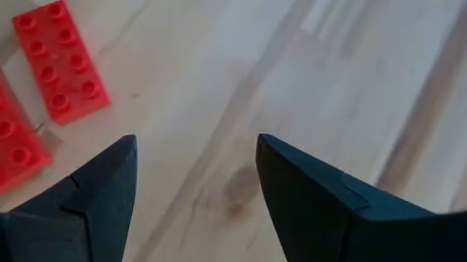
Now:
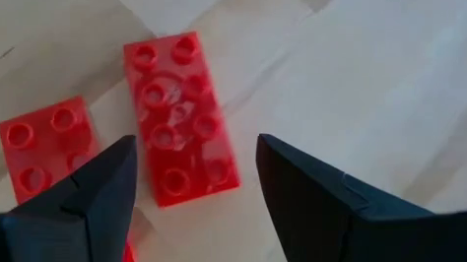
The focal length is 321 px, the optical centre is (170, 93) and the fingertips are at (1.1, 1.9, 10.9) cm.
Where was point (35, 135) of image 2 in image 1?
out of view
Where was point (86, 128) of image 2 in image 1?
out of view
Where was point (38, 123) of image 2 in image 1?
out of view
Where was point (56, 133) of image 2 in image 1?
out of view
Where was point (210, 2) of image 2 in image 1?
out of view
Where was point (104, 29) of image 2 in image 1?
[1, 9]
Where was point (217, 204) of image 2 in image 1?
[100, 119]
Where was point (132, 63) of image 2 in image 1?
[18, 29]
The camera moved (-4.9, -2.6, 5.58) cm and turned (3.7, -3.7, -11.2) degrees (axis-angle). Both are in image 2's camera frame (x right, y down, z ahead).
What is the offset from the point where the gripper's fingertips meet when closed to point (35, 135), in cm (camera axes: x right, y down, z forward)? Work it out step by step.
In image 1: out of view, so can't triangulate
Depth ≈ 11.2 cm
Right of the camera = (x − centre x) × depth / focal length = (35 − 170) × 11.2 / 321 = -4.7 cm
Down from the camera = (y − centre y) × depth / focal length = (135 − 93) × 11.2 / 321 = 1.5 cm
Offset = (right, down, depth) − fingertips = (-4.7, 1.5, 11.2) − (1.1, 1.9, 10.9) = (-5.8, -0.4, 0.3) cm
Between the fingers? no
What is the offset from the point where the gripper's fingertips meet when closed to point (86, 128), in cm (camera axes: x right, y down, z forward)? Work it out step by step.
In image 1: out of view, so can't triangulate
Depth ≈ 11.5 cm
Right of the camera = (x − centre x) × depth / focal length = (86 − 170) × 11.5 / 321 = -3.0 cm
Down from the camera = (y − centre y) × depth / focal length = (128 − 93) × 11.5 / 321 = 1.3 cm
Offset = (right, down, depth) − fingertips = (-3.0, 1.3, 11.5) − (1.1, 1.9, 10.9) = (-4.1, -0.6, 0.6) cm
Between the fingers? maybe
